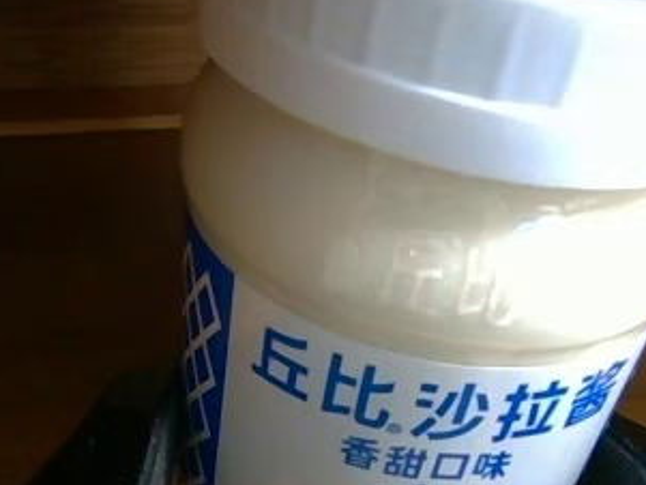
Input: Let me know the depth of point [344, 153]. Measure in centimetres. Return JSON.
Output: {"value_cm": 7}
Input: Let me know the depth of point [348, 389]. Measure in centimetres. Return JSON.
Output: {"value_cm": 8}
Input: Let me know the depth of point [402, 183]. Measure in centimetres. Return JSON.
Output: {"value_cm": 7}
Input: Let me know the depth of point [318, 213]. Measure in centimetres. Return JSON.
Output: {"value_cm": 7}
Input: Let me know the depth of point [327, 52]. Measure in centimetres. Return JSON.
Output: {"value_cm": 6}
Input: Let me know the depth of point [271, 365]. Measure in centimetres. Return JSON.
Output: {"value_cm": 8}
